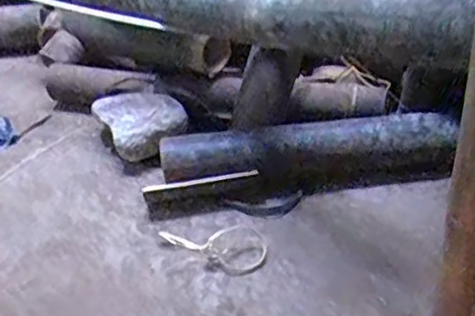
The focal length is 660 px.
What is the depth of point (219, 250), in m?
0.839
